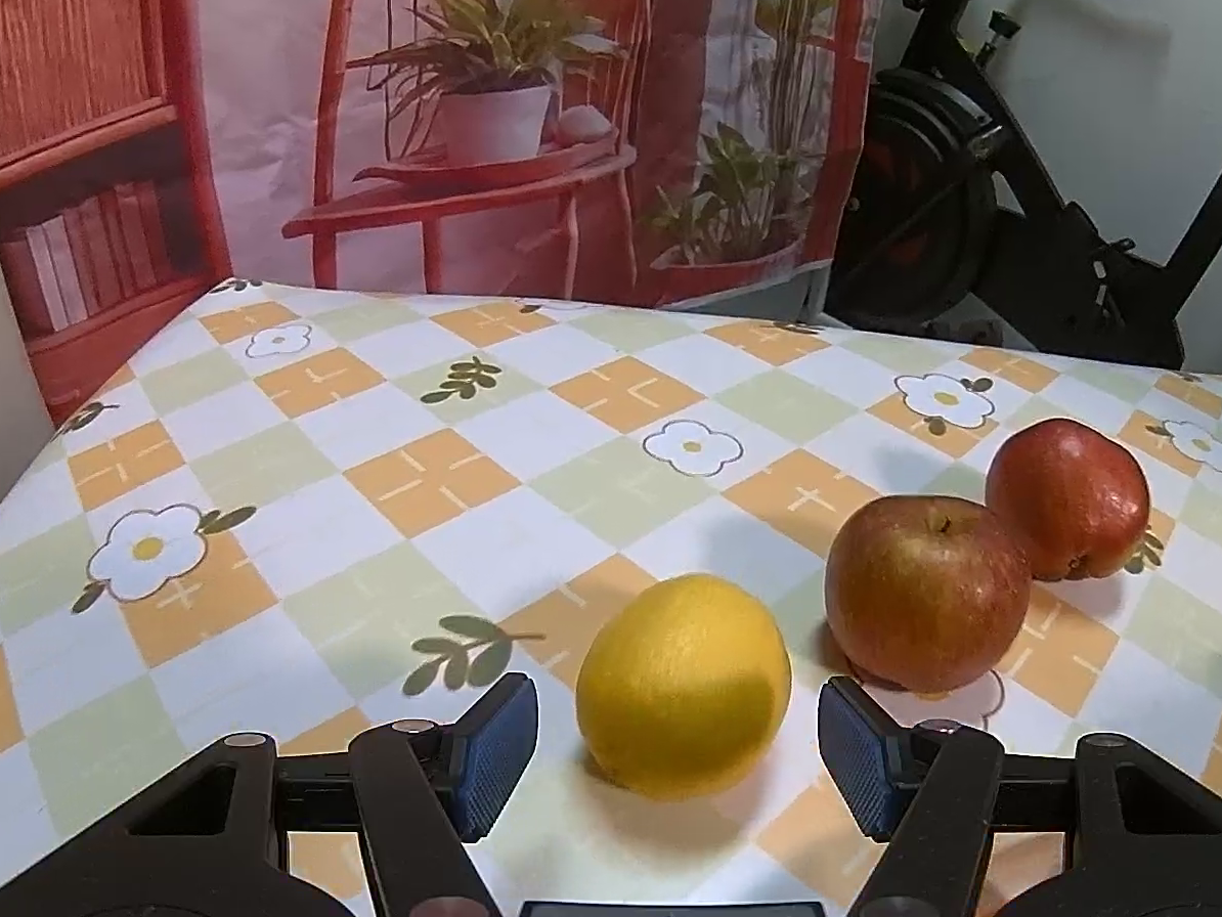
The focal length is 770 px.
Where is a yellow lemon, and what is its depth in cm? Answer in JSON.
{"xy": [685, 685], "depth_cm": 17.9}
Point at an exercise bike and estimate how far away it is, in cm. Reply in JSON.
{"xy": [1064, 279], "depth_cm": 113.0}
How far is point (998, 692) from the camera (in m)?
0.24
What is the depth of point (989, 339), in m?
1.42
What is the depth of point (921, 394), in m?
0.40
